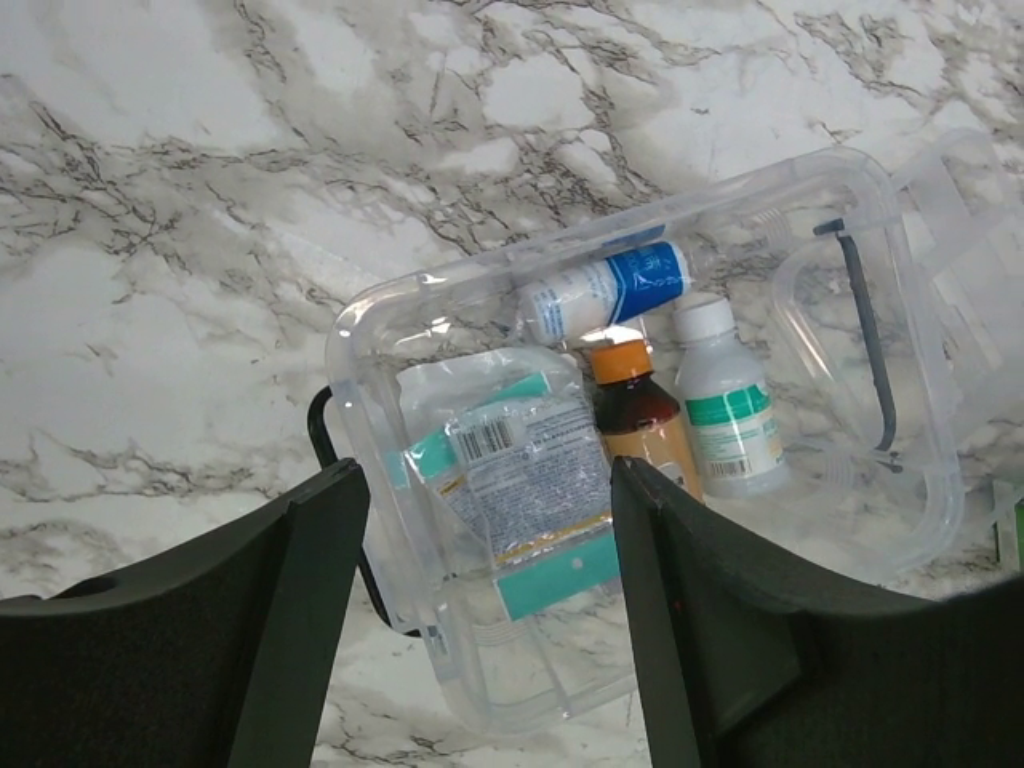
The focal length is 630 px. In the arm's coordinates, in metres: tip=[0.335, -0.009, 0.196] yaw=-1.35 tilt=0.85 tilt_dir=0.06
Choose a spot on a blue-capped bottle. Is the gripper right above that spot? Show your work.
Blue-capped bottle: at (581, 300)
Going straight down, the gripper lands at: (442, 416)
Gap right in the picture: about 0.065 m
Gap up in the picture: about 0.056 m
Picture right, in the arm's axes = (cos(yaw), sin(yaw)) = (cos(-1.35), sin(-1.35)) = (0.219, -0.976)
Picture up, in the arm's axes = (-sin(yaw), cos(yaw)) = (0.976, 0.219)
Move = gap right * picture right + gap up * picture up = 0.065 * (0.219, -0.976) + 0.056 * (0.976, 0.219) = (0.069, -0.051) m
Goal = tip + move = (0.335, -0.009) + (0.069, -0.051) = (0.404, -0.060) m
Length of the move = sqrt(0.069^2 + (-0.051)^2) = 0.086 m
Lined up (within 0.02 m)? 0.086 >= 0.02, so no
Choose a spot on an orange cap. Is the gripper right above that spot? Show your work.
Orange cap: at (624, 360)
Going straight down, the gripper lands at: (442, 416)
Gap right in the picture: about 0.087 m
Gap up in the picture: about 0.028 m
Picture right, in the arm's axes = (cos(yaw), sin(yaw)) = (cos(-1.35), sin(-1.35)) = (0.219, -0.976)
Picture up, in the arm's axes = (-sin(yaw), cos(yaw)) = (0.976, 0.219)
Move = gap right * picture right + gap up * picture up = 0.087 * (0.219, -0.976) + 0.028 * (0.976, 0.219) = (0.046, -0.079) m
Goal = tip + move = (0.335, -0.009) + (0.046, -0.079) = (0.381, -0.088) m
Length of the move = sqrt(0.046^2 + (-0.079)^2) = 0.091 m
Lined up (within 0.02 m)? 0.091 >= 0.02, so no
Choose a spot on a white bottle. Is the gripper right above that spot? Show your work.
White bottle: at (720, 383)
Going straight down, the gripper lands at: (442, 416)
Gap right in the picture: about 0.135 m
Gap up in the picture: about 0.016 m
Picture right, in the arm's axes = (cos(yaw), sin(yaw)) = (cos(-1.35), sin(-1.35)) = (0.219, -0.976)
Picture up, in the arm's axes = (-sin(yaw), cos(yaw)) = (0.976, 0.219)
Move = gap right * picture right + gap up * picture up = 0.135 * (0.219, -0.976) + 0.016 * (0.976, 0.219) = (0.045, -0.128) m
Goal = tip + move = (0.335, -0.009) + (0.045, -0.128) = (0.380, -0.137) m
Length of the move = sqrt(0.045^2 + (-0.128)^2) = 0.136 m
Lined up (within 0.02 m)? 0.136 >= 0.02, so no
